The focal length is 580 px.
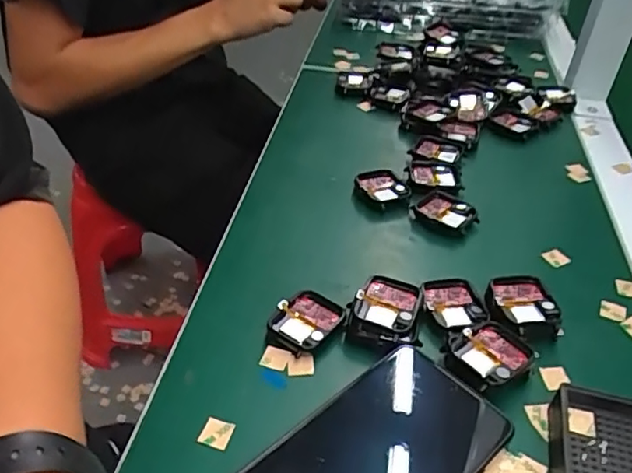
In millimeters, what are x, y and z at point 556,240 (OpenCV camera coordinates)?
(186, 3, 451)

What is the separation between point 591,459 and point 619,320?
0.416 ft

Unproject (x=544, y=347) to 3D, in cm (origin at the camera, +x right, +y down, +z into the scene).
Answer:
(14.1, 6.8, 35.9)

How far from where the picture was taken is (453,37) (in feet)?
2.293

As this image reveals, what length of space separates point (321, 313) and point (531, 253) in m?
0.199

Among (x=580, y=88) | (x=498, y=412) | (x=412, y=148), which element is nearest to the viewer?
(x=498, y=412)

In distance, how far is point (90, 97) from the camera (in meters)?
0.824

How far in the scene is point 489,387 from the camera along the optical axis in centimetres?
31.5

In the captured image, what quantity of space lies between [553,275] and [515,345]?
10.7cm

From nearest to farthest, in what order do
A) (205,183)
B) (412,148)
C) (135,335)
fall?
1. (412,148)
2. (205,183)
3. (135,335)

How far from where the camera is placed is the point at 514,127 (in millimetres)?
576

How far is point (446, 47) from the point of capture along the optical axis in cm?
67.3

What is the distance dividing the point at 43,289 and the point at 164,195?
0.605 metres

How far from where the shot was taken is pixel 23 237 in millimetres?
324

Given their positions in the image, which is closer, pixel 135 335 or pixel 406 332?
pixel 406 332

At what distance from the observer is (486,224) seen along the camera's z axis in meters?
0.477

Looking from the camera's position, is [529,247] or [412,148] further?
[412,148]

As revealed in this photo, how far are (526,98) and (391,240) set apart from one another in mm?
276

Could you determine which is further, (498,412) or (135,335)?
(135,335)

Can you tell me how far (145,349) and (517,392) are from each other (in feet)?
3.323

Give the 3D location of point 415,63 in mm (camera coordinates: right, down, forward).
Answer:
(108, -188, 634)

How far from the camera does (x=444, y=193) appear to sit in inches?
18.58

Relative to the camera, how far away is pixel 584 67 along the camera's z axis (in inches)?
24.77
